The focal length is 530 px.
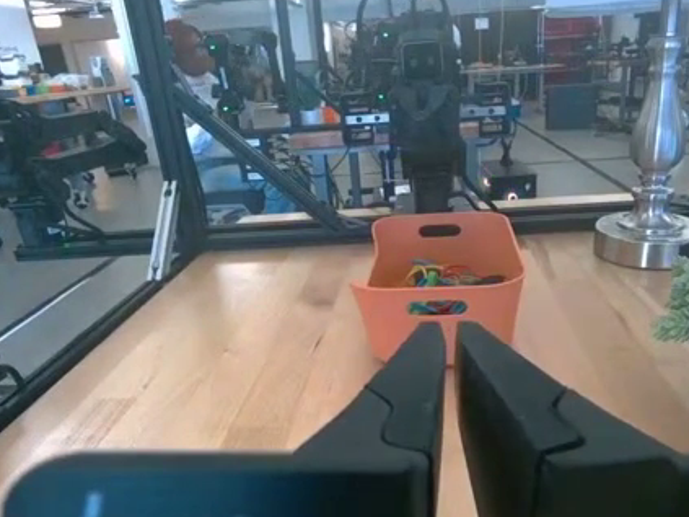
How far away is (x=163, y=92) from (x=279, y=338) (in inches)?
15.62

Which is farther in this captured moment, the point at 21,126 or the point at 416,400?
the point at 21,126

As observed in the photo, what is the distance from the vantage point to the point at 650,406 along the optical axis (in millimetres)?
356

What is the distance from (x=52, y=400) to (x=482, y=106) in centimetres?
50.5

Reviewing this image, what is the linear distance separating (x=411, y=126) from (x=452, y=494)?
0.364m

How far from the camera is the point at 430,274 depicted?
52.5cm

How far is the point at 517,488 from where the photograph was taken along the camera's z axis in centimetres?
6.9

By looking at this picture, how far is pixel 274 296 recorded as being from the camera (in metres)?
0.620

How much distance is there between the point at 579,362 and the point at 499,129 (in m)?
0.290

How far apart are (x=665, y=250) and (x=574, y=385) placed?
274 mm

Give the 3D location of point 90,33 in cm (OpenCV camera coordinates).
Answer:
(-175.7, -156.5, 388.7)

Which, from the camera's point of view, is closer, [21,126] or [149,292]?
[149,292]

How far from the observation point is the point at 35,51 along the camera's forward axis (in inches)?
149.28

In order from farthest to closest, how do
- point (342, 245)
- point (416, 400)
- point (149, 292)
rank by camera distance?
point (342, 245), point (149, 292), point (416, 400)

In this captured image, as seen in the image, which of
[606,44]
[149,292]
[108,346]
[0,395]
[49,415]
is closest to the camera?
[49,415]

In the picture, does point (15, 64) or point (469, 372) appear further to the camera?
point (15, 64)

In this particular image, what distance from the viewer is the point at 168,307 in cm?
62.3

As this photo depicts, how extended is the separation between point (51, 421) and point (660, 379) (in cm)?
47.7

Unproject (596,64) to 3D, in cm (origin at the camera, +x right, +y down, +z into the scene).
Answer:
(172.7, -132.6, 348.5)

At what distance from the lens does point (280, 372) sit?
0.460m

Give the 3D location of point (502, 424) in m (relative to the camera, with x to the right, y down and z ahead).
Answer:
(0.023, 0.024, 0.074)

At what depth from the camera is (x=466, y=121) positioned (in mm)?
585

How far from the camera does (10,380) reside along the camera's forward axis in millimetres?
504
